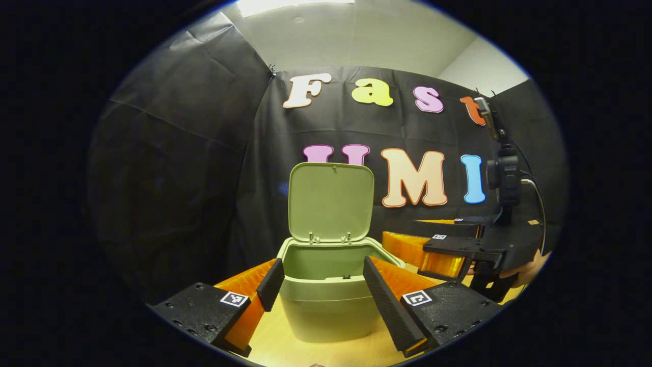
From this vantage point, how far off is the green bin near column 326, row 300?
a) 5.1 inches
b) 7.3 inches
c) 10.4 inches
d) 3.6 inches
b) 7.3 inches
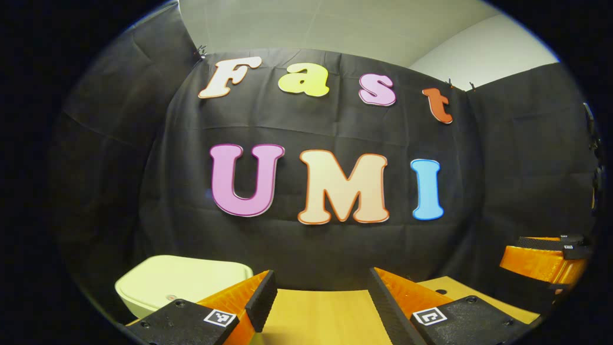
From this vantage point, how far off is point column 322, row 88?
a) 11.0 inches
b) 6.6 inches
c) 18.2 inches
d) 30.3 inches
d) 30.3 inches
